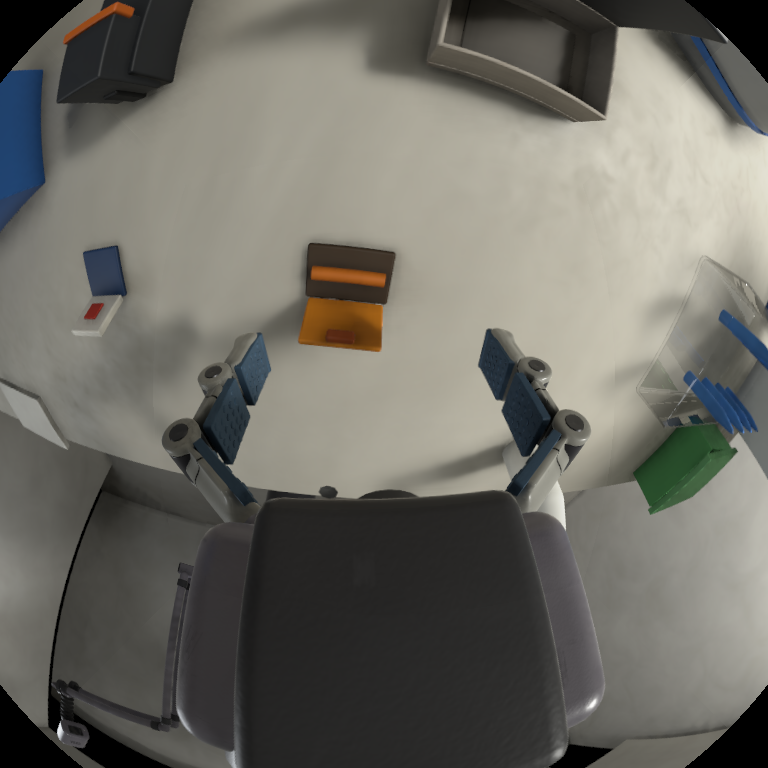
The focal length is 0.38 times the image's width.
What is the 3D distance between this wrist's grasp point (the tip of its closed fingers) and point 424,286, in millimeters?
92

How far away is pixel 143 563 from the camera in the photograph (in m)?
1.796

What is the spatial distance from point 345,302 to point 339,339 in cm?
3.7

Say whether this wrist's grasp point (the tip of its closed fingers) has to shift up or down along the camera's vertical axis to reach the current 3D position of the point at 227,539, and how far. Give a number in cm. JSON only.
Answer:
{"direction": "down", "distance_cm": 4.7}

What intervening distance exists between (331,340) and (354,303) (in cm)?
3.9

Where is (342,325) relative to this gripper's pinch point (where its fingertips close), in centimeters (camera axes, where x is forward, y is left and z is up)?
(5.0, 2.3, 2.1)

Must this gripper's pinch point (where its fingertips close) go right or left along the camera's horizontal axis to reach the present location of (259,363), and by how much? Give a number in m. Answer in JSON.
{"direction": "left", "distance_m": 0.052}

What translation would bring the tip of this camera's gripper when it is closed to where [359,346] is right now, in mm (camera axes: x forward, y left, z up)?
(45, 11, 6)

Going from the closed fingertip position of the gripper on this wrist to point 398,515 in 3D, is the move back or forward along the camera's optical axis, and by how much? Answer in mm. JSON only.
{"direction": "back", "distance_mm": 110}

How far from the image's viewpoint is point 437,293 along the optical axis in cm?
20.9

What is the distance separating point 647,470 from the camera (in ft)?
1.364

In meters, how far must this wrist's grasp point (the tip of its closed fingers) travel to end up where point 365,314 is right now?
0.066

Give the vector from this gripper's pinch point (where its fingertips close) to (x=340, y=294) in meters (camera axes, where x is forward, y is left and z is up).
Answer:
(0.062, 0.027, 0.046)

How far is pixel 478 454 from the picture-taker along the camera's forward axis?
34.4 centimetres

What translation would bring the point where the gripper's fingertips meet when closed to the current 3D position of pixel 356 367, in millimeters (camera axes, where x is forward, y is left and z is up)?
(112, 19, -4)

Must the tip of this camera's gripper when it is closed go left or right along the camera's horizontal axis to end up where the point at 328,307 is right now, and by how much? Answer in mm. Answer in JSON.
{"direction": "left", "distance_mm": 34}

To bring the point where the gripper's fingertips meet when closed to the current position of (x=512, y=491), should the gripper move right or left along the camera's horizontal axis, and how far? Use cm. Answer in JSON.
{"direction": "right", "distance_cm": 4.0}

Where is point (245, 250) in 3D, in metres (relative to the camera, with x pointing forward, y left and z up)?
(0.179, 0.099, 0.095)

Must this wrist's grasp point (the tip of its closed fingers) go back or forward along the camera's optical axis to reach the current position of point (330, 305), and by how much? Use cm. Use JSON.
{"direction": "forward", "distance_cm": 5.7}

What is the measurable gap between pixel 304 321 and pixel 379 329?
0.050 metres
